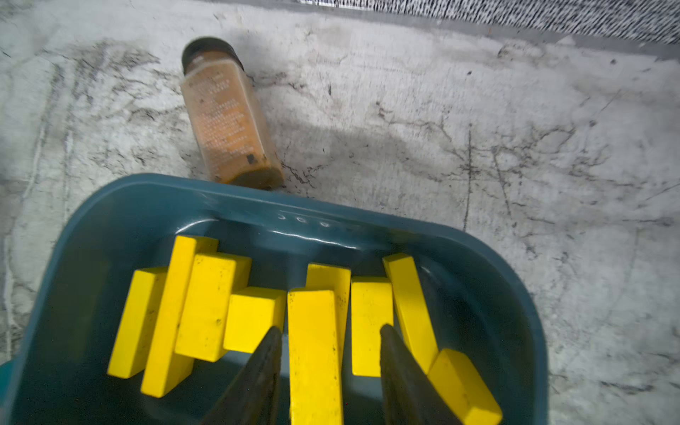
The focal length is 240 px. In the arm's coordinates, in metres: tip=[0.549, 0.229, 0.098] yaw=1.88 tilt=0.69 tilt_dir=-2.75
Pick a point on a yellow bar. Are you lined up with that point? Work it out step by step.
Yellow bar: pixel (312, 350)
Spot straight below the gripper: (337, 319)
Offset right in the picture: about -0.014 m
Offset up in the picture: about -0.014 m
Picture right, in the arm's axes = (cos(yaw), sin(yaw)) = (cos(1.88), sin(1.88)) = (-0.304, 0.953)
Picture up, in the arm's axes = (-sin(yaw), cos(yaw)) = (-0.953, -0.304)
Move = offset right * picture right + offset up * picture up = -0.014 * (-0.304, 0.953) + (-0.014) * (-0.953, -0.304) = (0.018, -0.009) m
New position = tip + move = (0.549, 0.229) + (0.018, -0.009) = (0.567, 0.220) m
Distance to move = sqrt(0.018^2 + (-0.009)^2) = 0.02012 m
Lined up (within 0.02 m)? 0.02012 >= 0.02, so no
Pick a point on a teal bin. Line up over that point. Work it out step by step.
Teal bin: pixel (121, 198)
Spot straight below the gripper: (337, 319)
Offset right in the picture: about -0.121 m
Offset up in the picture: about 0.062 m
Picture right, in the arm's axes = (cos(yaw), sin(yaw)) = (cos(1.88), sin(1.88)) = (-0.304, 0.953)
Picture up, in the arm's axes = (-sin(yaw), cos(yaw)) = (-0.953, -0.304)
Move = offset right * picture right + offset up * picture up = -0.121 * (-0.304, 0.953) + 0.062 * (-0.953, -0.304) = (-0.022, -0.134) m
New position = tip + move = (0.549, 0.229) + (-0.022, -0.134) = (0.527, 0.095) m
Distance to move = sqrt((-0.022)^2 + (-0.134)^2) = 0.136 m
Lined up to begin with (within 0.02 m)? 0.136 >= 0.02, so no
